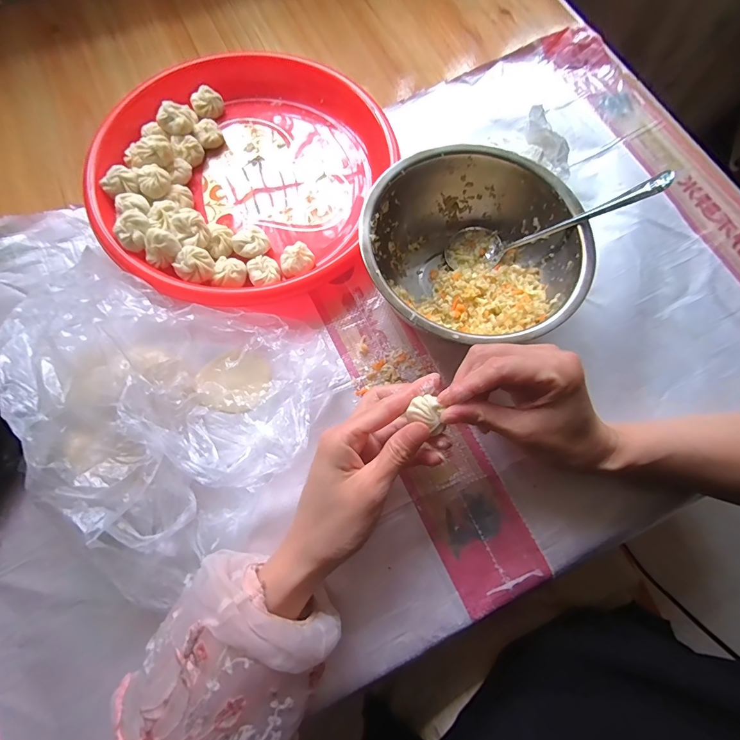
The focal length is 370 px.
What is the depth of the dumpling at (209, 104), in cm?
41.4
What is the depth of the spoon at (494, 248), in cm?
31.9
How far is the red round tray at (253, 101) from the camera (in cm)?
37.9
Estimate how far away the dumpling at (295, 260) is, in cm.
35.6
